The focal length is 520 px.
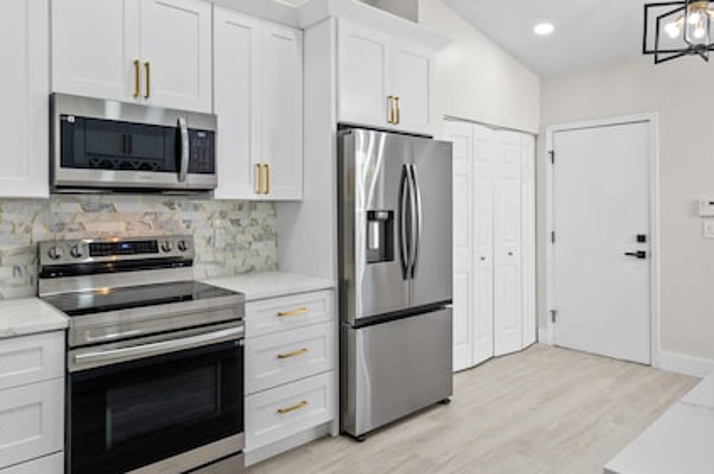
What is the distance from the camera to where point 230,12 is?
2.73 m

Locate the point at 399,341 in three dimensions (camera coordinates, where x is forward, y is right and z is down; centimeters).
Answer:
(317, 25, 62)

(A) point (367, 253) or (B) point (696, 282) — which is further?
(B) point (696, 282)

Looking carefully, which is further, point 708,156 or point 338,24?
point 708,156

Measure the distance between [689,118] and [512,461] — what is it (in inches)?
119

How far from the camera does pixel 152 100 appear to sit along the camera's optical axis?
2.47 meters

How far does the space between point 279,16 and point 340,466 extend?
2480 millimetres

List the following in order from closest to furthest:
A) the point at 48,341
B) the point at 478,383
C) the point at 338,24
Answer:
the point at 48,341
the point at 338,24
the point at 478,383

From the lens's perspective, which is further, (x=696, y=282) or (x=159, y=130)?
(x=696, y=282)

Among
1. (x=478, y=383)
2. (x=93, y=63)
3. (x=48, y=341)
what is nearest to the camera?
(x=48, y=341)

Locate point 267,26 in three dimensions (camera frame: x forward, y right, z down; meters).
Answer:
(2.92, -0.51, -1.21)

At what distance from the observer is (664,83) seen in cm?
416

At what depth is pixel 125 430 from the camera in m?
2.10

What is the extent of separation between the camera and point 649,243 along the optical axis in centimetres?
431

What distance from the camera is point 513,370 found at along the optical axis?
4256mm

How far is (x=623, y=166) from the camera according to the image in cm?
442

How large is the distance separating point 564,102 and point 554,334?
7.05ft

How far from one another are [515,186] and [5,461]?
4107 mm

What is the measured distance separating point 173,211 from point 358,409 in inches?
59.5

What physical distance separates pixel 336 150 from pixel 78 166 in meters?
1.33

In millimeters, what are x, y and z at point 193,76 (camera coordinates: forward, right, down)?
(2604, -836, -822)

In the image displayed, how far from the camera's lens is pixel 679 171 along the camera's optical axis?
163 inches

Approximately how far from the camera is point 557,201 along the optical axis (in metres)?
4.85
